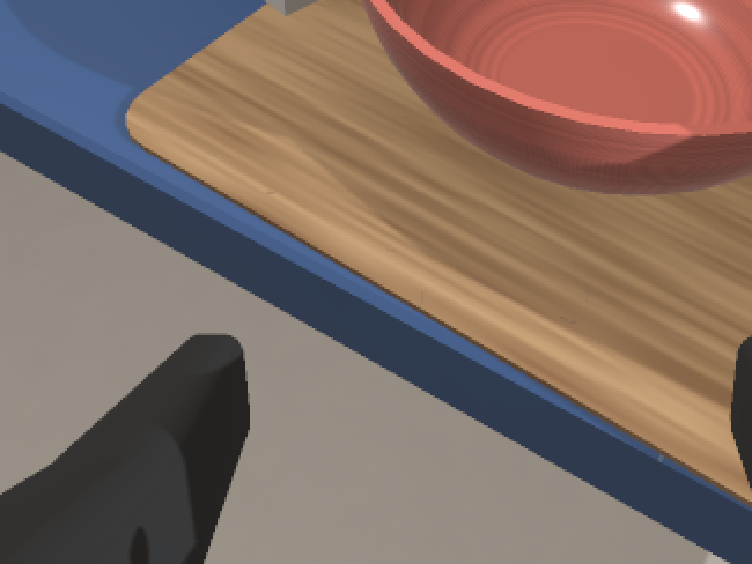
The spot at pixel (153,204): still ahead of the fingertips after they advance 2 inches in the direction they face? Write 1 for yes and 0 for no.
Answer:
1
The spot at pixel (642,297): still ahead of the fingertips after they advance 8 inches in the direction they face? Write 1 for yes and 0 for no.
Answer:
0
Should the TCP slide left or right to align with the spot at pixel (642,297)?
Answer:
Right
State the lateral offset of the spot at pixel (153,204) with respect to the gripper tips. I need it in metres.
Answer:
Left 0.086 metres
